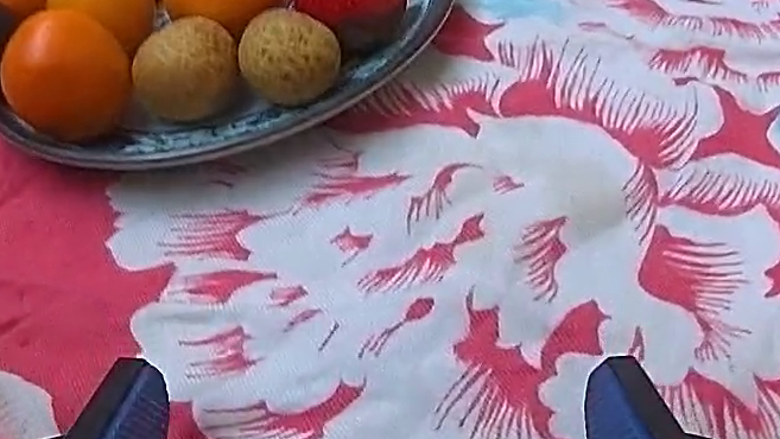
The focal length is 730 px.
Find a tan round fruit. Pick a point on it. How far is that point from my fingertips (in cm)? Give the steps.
Where the fingertips would meet: at (387, 378), depth ≈ 12.9 cm
Tan round fruit: at (290, 57), depth ≈ 16.4 cm
Ahead = object depth - fingertip depth = 16.4 - 12.9 = 3.5 cm
Right of the fingertips ≈ -2.2 cm
Down from the fingertips ≈ -6.4 cm
Straight-line distance = √(ahead² + right² + down²) = √(3.5² + (-2.2)² + (-6.4)²) = 7.6 cm
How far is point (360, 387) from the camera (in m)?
0.13
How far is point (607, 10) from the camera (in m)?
0.21
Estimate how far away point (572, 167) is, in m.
0.16
